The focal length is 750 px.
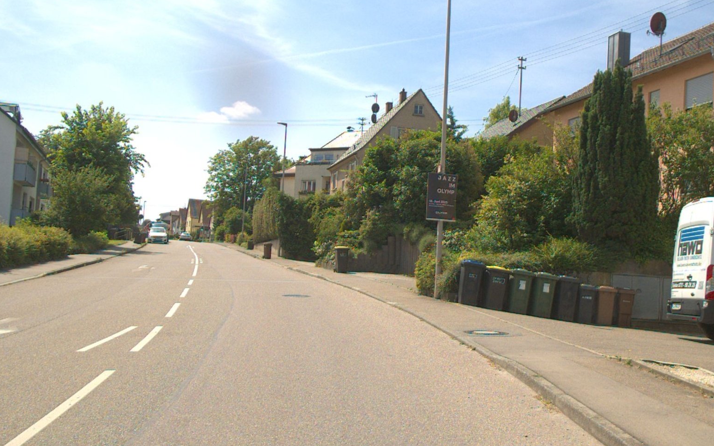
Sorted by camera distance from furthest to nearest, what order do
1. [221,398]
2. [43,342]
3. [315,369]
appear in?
[43,342] > [315,369] > [221,398]

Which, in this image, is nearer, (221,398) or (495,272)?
(221,398)

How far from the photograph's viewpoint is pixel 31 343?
11583 millimetres

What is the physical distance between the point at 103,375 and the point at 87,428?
96.5 inches

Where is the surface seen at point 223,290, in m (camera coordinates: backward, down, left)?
(-22.84, 1.95, 4.05)

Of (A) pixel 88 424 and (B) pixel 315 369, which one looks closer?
(A) pixel 88 424

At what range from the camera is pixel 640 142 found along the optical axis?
63.1ft

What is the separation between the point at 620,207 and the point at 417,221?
571 inches

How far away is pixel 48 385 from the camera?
828cm

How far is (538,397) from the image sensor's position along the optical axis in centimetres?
771

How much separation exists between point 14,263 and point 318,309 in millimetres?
14664

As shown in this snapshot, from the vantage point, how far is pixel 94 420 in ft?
21.6

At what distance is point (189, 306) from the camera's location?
17754 millimetres

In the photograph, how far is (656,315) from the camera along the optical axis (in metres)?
19.0

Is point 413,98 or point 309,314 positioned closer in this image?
point 309,314

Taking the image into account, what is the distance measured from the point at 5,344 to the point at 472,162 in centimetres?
2478

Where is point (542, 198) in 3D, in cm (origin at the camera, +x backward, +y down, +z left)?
(-2213, -69, -550)

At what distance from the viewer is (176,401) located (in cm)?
757

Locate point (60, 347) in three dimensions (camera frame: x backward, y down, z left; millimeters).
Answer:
(-11070, 1740, 4345)

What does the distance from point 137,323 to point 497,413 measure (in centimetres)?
910

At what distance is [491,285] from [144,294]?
9453mm

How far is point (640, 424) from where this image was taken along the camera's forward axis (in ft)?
20.0

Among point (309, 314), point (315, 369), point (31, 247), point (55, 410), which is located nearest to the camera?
point (55, 410)
